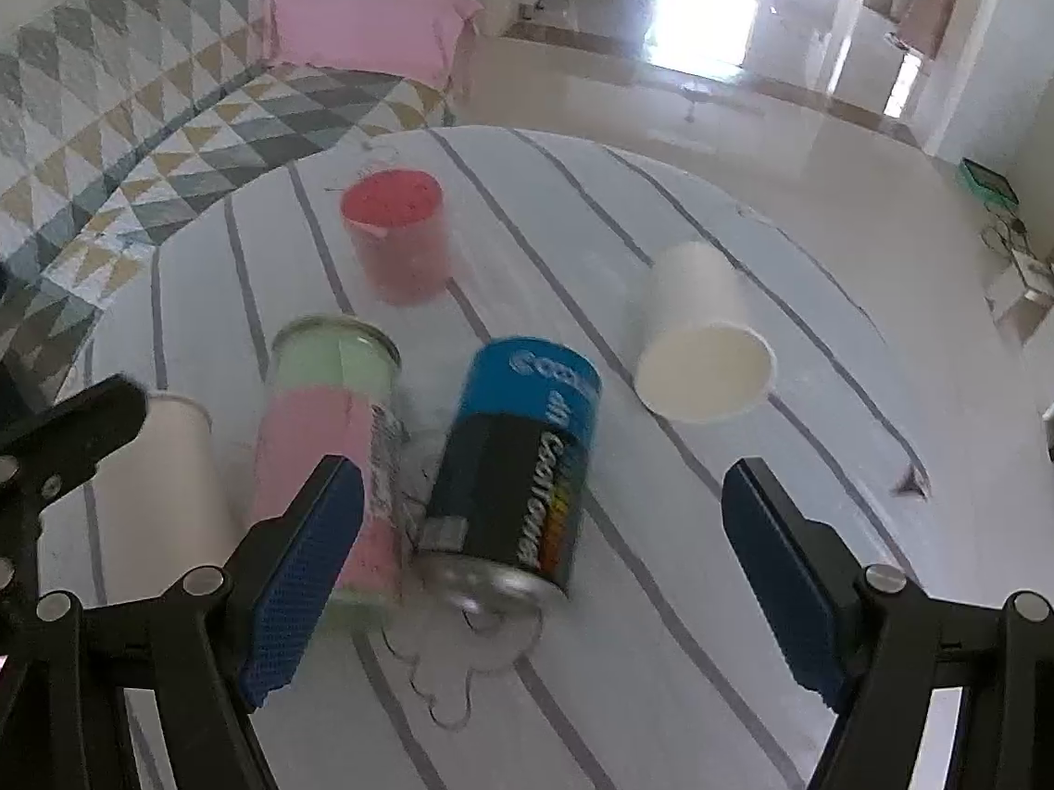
**Need to know how long the pink cup @ (399, 236) is before moving on.**
8.3 cm

**Please work out how wide the pink cup @ (399, 236) is.**
5.2 cm

**Estimate the distance from the camera to the white paper cup @ (696, 334).**
26.2 cm

**How far does the pink cup @ (399, 236) lie from the point of view of this shot?**
29.2 cm

